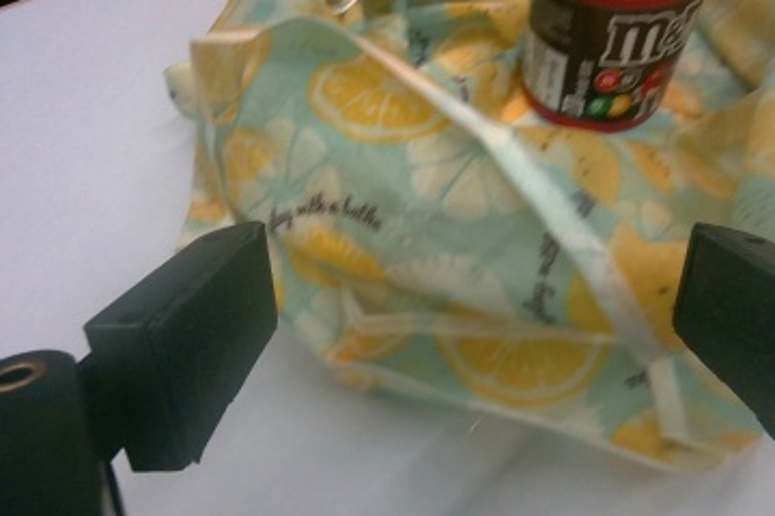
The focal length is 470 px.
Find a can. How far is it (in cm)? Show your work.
Location: (603, 48)
Edge pixels: (522, 65), (672, 65)
Span in pixels = 672 − 522 = 150 px
Actual span ≈ 6.0 cm
Distance from the camera = focal length × actual span / span in pixels = 470 × 6.0 / 150 = 18.8 cm
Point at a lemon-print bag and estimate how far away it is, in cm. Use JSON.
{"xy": [478, 228], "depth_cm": 12.2}
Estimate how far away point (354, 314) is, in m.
0.142
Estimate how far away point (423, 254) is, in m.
0.127
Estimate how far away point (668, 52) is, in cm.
17.8
